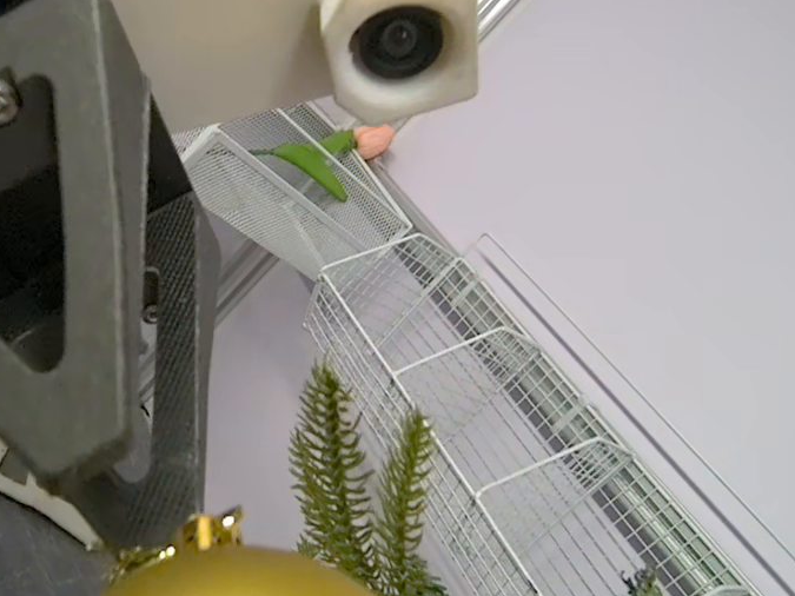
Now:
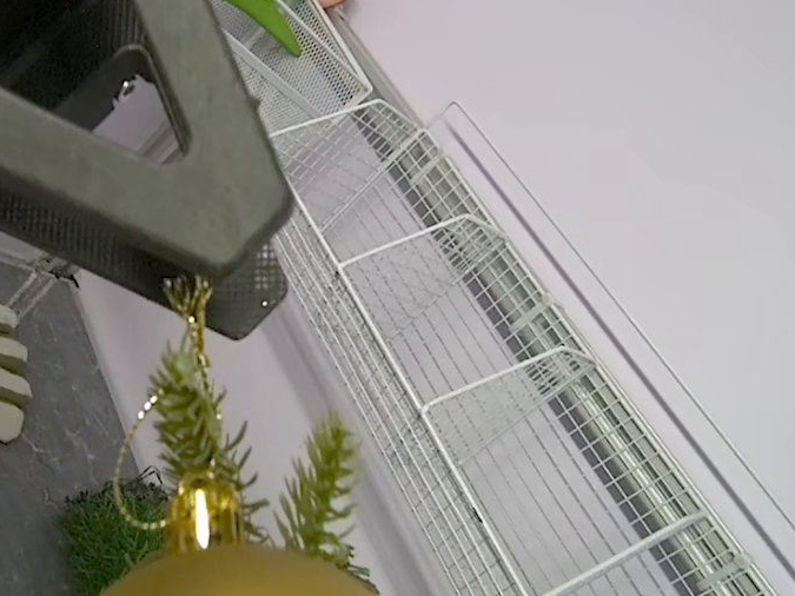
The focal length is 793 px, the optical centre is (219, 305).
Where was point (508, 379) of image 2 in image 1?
[548, 469]
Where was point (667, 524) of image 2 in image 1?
out of view
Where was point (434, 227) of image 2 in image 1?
[472, 340]
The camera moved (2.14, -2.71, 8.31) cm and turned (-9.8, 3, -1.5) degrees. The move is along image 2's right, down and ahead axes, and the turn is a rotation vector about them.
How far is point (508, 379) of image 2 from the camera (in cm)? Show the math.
Same point in image 1: (548, 469)
Lens distortion: small, but non-square pixels can throw off triangulation
Estimated depth ≈ 58.7 cm
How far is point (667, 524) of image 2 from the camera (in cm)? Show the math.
Same point in image 1: out of view, so can't triangulate
Estimated depth ≈ 49.8 cm
